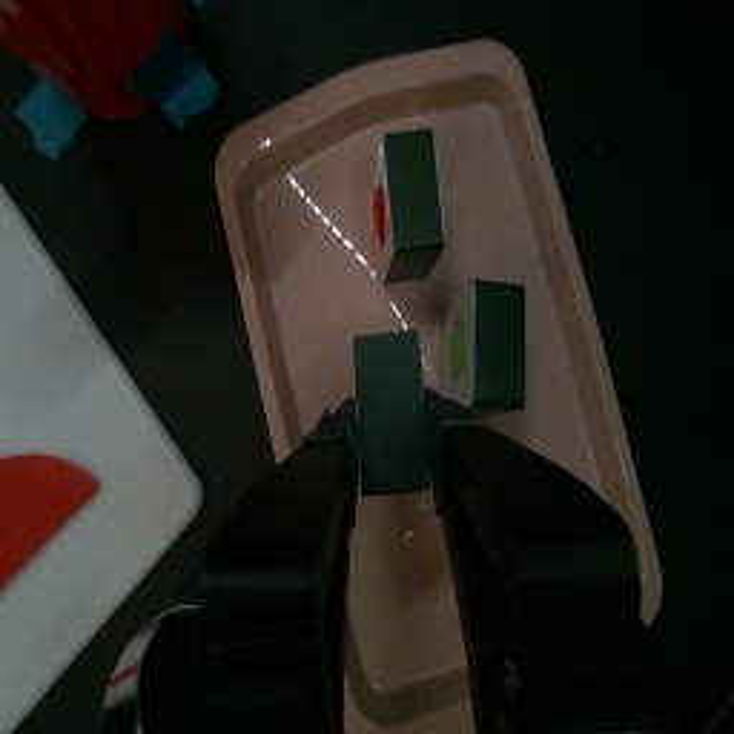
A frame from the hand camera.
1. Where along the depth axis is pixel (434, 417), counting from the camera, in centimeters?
Approx. 12.5 centimetres
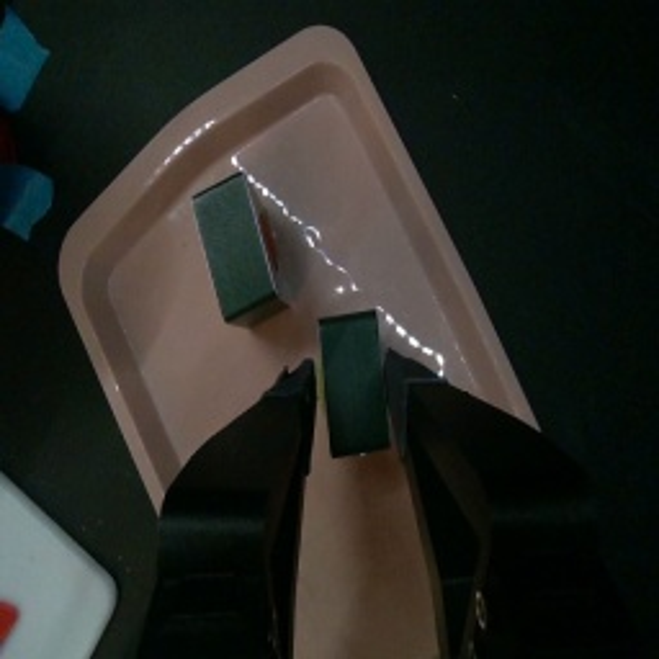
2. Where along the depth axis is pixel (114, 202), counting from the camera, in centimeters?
Approx. 17.0 centimetres
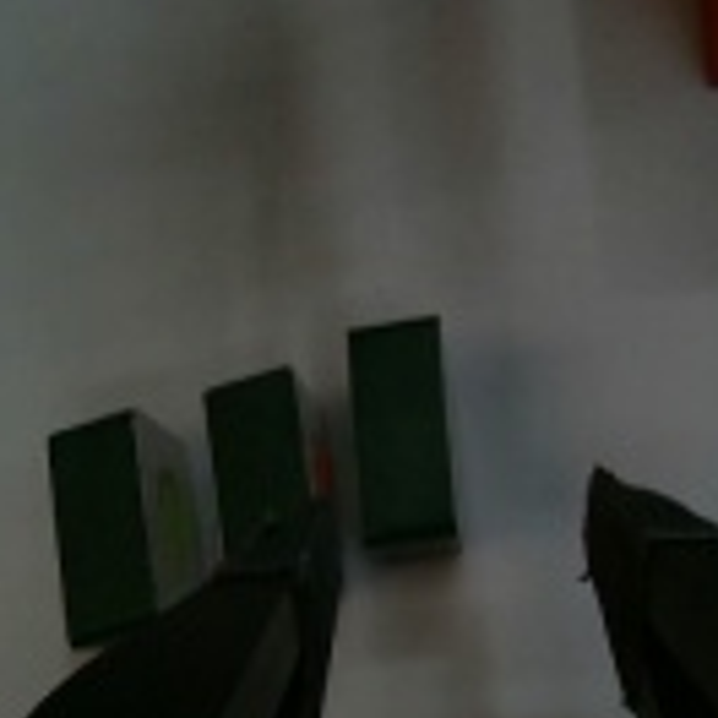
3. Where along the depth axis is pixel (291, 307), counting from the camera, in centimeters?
Approx. 23.0 centimetres
